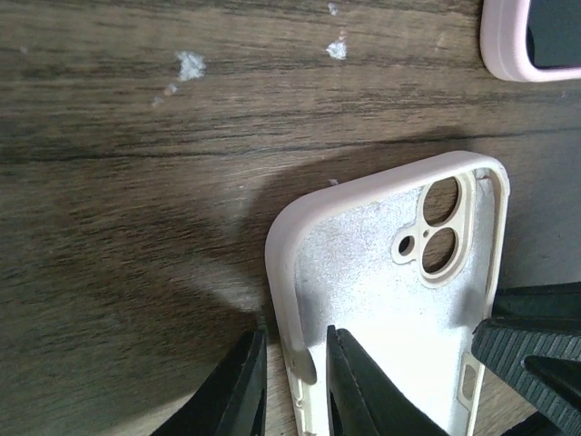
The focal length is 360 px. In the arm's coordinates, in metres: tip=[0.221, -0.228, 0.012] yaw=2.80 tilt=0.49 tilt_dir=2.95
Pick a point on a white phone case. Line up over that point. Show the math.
White phone case: at (338, 270)
Spot straight below the gripper: (296, 350)
Error right in the picture ≈ 0.014 m
Error up in the picture ≈ 0.019 m
Picture right, in the arm's axes = (cos(yaw), sin(yaw)) = (cos(2.80), sin(2.80)) = (-0.942, 0.335)
Picture up, in the arm's axes = (-sin(yaw), cos(yaw)) = (-0.335, -0.942)
Move = error right × picture right + error up × picture up = 0.014 × (-0.942, 0.335) + 0.019 × (-0.335, -0.942) = (-0.020, -0.013) m
Goal = tip + move = (0.221, -0.228) + (-0.020, -0.013) = (0.201, -0.241) m
Distance to move = √((-0.020)² + (-0.013)²) = 0.024 m
Lined up before the move (within 0.02 m)? 0.024 ≥ 0.02, so no
